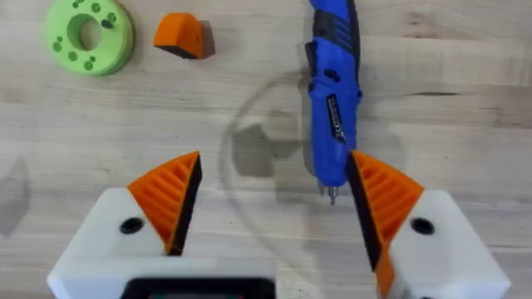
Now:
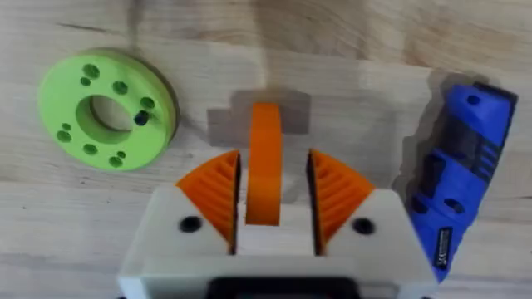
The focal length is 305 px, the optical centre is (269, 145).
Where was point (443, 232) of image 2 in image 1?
[330, 100]
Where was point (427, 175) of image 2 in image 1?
[311, 59]
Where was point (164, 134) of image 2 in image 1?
[121, 39]
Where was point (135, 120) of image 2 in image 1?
[102, 24]
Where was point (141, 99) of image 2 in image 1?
[108, 14]
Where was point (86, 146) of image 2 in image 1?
[70, 54]
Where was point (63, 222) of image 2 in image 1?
[48, 140]
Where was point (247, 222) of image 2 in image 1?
[154, 45]
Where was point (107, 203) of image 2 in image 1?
[82, 119]
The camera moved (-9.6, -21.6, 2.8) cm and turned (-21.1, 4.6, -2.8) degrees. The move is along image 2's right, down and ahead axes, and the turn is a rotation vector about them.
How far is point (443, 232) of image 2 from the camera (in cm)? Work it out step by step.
In image 1: (330, 100)
Lens distortion: small
With the camera's turn undone = (330, 100) rotated by (21.1, -4.6, 2.8) degrees = (316, -23)
Shift in y = -23 - 232 = -255 px
Pixels from centre = -23 - 145 = -168 px
Depth = (focal length * move down - pixels from centre * move ahead) / shift = (305 * (-21.6) - (-168) * 2.8) / (-255) = (-6588 - (-470.4)) / (-255) = -6117.6 / (-255) = 24.0 cm
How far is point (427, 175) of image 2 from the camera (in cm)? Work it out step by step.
In image 1: (311, 59)
Lens distortion: small
With the camera's turn undone = (311, 59) rotated by (21.1, -4.6, 2.8) degrees = (300, -80)
Shift in y = -80 - 175 = -255 px
Pixels from centre = -80 - 145 = -225 px
Depth = (focal length * move down - pixels from centre * move ahead) / shift = (305 * (-21.6) - (-225) * 2.8) / (-255) = (-6588 - (-630)) / (-255) = -5958 / (-255) = 23.4 cm
